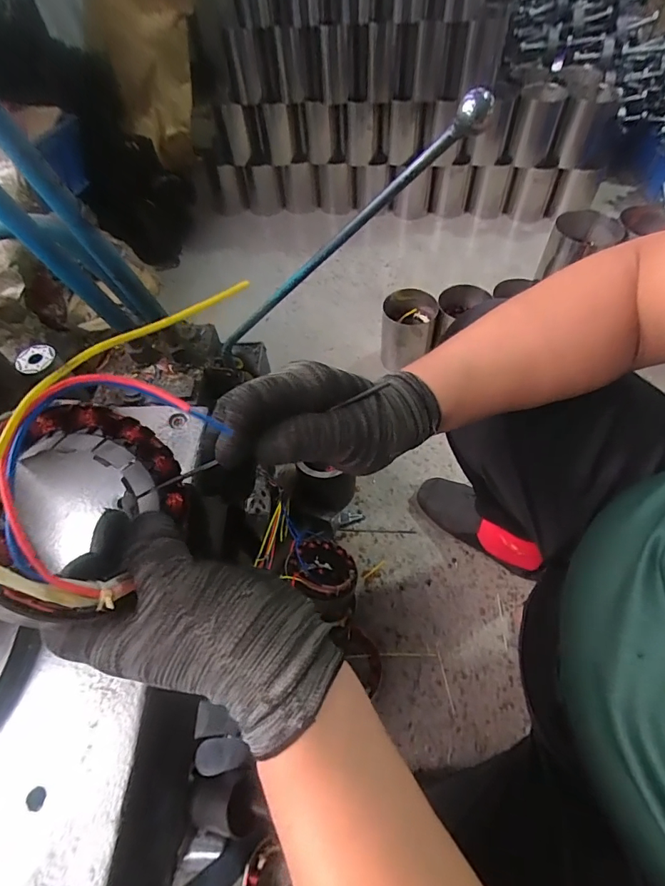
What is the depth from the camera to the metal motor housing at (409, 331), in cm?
105.0
